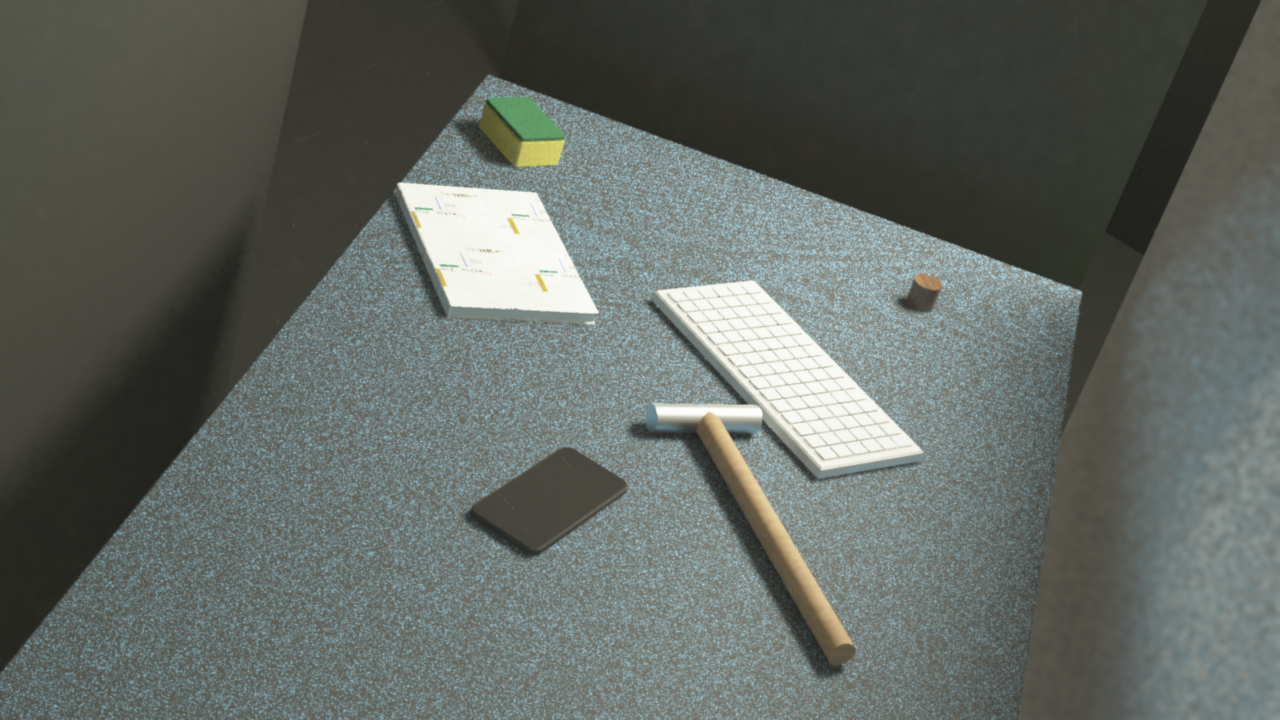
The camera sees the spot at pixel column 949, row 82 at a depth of 2.6m.
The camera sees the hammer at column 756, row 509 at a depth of 2.0m.
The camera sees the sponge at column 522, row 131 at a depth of 2.4m.
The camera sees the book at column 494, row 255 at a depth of 2.2m.
